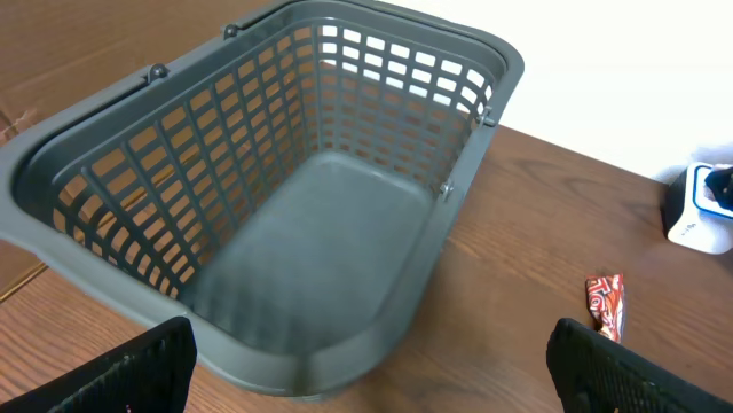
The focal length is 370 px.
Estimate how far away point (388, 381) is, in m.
0.435
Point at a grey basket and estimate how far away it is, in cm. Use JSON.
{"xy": [237, 193], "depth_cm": 50.6}
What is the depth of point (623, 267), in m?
0.560
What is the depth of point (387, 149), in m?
0.612
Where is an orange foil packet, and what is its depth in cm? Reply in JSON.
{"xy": [604, 286], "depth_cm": 50.4}
